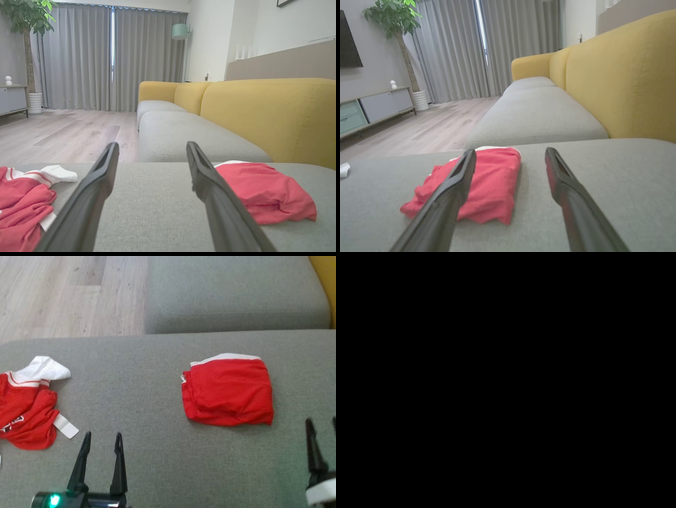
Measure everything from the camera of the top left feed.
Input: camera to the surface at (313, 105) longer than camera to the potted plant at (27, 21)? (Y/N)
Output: N.
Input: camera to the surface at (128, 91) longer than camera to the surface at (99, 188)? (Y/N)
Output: Y.
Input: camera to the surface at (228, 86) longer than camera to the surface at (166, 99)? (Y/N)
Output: N.
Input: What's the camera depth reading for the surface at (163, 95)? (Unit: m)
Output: 2.90 m.
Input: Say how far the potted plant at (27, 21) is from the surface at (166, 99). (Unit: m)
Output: 2.49 m.
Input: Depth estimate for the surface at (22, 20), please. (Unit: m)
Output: 2.35 m.
